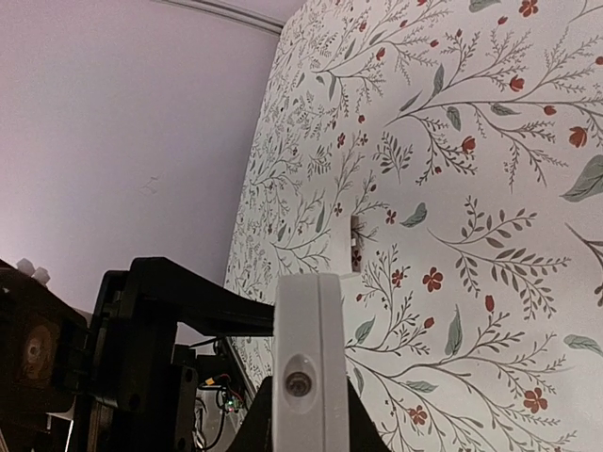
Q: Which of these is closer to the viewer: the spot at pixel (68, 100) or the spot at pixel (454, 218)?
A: The spot at pixel (454, 218)
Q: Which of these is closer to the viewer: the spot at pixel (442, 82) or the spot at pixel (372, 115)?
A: The spot at pixel (442, 82)
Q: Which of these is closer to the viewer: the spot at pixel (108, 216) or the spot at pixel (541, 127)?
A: The spot at pixel (541, 127)
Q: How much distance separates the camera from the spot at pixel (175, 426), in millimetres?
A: 133 mm
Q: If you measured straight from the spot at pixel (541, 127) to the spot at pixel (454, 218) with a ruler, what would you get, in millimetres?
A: 81 mm
